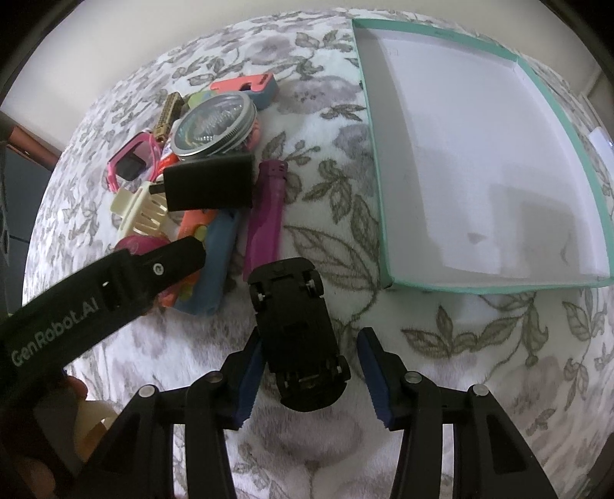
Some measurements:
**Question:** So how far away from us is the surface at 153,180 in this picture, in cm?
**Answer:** 17.2 cm

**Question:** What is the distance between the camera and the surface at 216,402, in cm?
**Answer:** 6.6 cm

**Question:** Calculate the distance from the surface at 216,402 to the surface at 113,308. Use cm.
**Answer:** 4.6 cm

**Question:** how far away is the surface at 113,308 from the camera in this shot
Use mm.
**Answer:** 55 mm

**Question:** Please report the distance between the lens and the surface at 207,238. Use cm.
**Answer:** 13.0 cm

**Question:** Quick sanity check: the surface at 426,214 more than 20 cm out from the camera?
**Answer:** No

